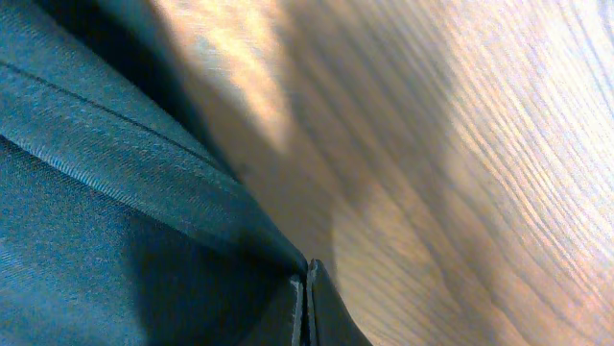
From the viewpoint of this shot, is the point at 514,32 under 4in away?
No.

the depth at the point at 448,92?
6.9in.

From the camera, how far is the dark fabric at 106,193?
4.4in.

